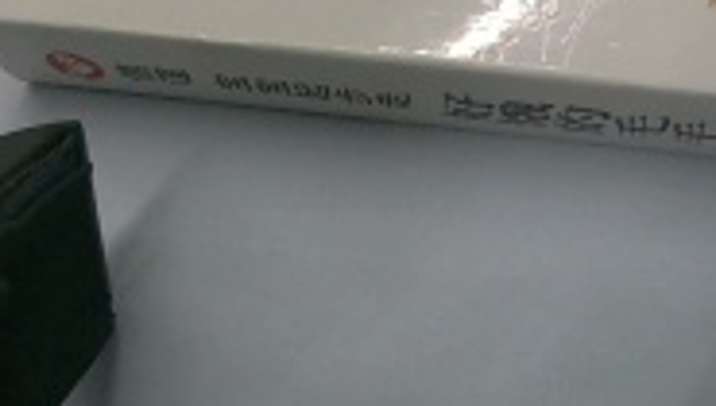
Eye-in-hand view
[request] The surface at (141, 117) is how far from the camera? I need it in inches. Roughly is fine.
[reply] 4 inches
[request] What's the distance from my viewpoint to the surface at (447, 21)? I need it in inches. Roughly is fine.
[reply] 4 inches
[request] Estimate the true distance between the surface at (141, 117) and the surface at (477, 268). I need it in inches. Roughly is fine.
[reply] 2 inches
